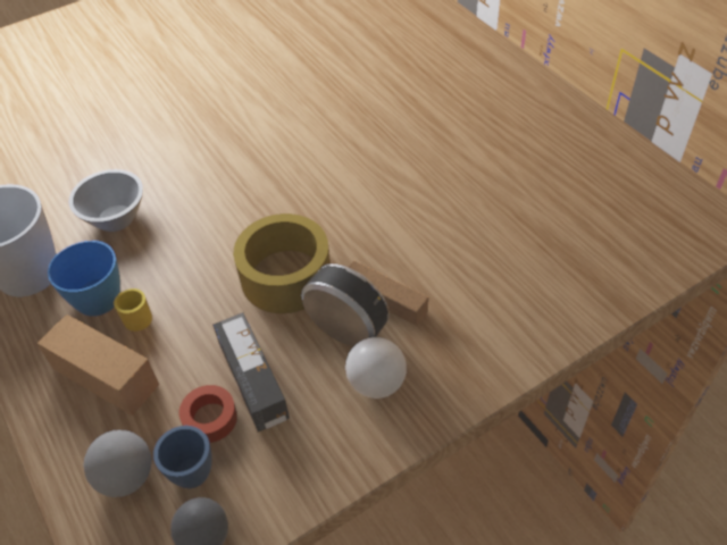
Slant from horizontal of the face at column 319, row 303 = 90 deg
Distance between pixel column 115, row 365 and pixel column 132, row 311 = 7.3 centimeters
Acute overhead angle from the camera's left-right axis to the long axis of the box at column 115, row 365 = 31 deg
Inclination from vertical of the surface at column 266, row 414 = 1 deg
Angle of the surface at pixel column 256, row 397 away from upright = 90 deg
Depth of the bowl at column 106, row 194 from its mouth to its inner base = 3.7 centimeters
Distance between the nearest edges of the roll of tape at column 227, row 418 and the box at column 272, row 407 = 0.9 centimeters
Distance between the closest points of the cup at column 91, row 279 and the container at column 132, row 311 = 0.9 centimeters
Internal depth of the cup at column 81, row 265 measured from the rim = 5.1 centimeters
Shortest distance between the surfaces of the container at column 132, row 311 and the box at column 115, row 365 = 3.4 centimeters
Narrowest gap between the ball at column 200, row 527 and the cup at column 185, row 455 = 1.7 centimeters
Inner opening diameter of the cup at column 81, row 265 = 6.5 centimeters
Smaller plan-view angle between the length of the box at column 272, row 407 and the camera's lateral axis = 64 deg
